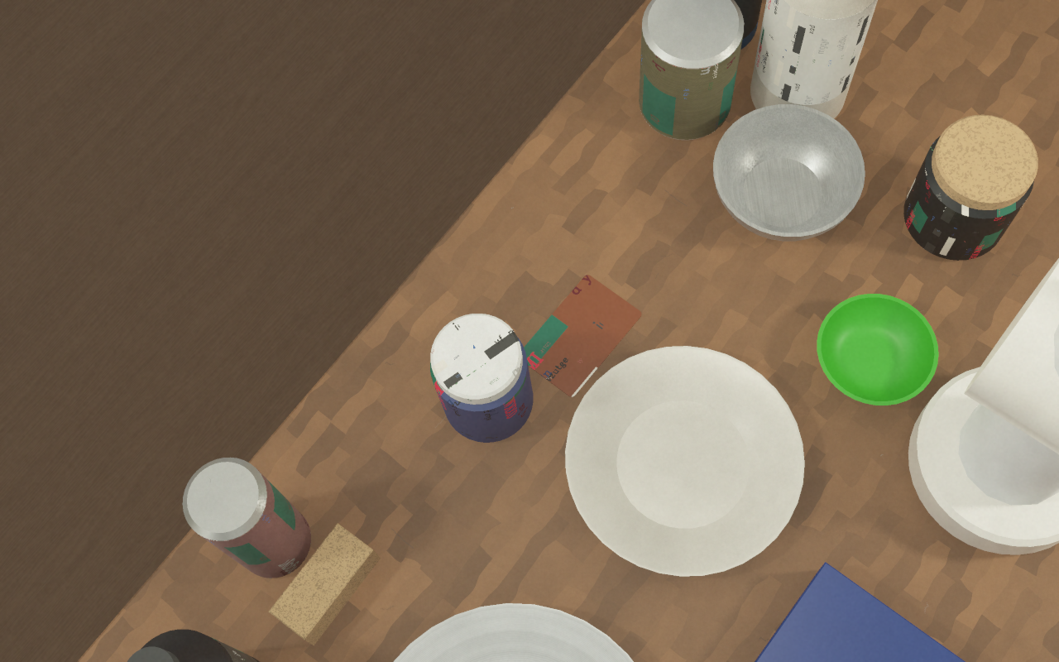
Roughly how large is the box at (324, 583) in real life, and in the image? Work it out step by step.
Real size ≈ 7.4 cm
Edge pixels: (290, 629), (359, 540)
Size in pixels = √((359 - 290)² + (629 - 540)²) = 113 px
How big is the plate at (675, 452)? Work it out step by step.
Real size ≈ 16.6 cm
Edge pixels: (601, 377), (768, 545)
Size in pixels = √((768 - 601)² + (545 - 377)²) = 237 px
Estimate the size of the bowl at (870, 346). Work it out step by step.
Real size ≈ 8.6 cm
Edge pixels: (819, 330), (935, 368)
Size in pixels = √((935 - 819)² + (368 - 330)²) = 122 px
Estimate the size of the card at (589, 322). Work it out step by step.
Real size ≈ 8.5 cm
Edge pixels: (544, 377), (614, 293)
Size in pixels = √((614 - 544)² + (377 - 293)²) = 109 px
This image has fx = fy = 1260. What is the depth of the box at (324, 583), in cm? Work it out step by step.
Distance from the camera = focal length × real size / size in pixels = 1260 × 7.4 / 113 = 82.5 cm
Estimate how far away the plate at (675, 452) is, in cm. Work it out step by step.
Distance from the camera = focal length × real size / size in pixels = 1260 × 16.6 / 237 = 88.3 cm
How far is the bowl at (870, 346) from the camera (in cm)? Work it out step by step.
Distance from the camera = focal length × real size / size in pixels = 1260 × 8.6 / 122 = 88.8 cm
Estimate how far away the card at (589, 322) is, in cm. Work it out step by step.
Distance from the camera = focal length × real size / size in pixels = 1260 × 8.5 / 109 = 98.3 cm
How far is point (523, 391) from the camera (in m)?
0.865
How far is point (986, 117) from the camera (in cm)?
88.7
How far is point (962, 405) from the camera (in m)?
0.875
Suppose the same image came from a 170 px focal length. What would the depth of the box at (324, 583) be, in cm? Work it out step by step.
Distance from the camera = focal length × real size / size in pixels = 170 × 7.4 / 113 = 11.1 cm
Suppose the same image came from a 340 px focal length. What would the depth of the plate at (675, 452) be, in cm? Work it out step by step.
Distance from the camera = focal length × real size / size in pixels = 340 × 16.6 / 237 = 23.8 cm
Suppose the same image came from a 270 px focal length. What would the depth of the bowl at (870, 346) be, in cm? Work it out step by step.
Distance from the camera = focal length × real size / size in pixels = 270 × 8.6 / 122 = 19.0 cm
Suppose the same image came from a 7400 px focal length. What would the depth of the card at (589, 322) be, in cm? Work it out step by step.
Distance from the camera = focal length × real size / size in pixels = 7400 × 8.5 / 109 = 577.1 cm
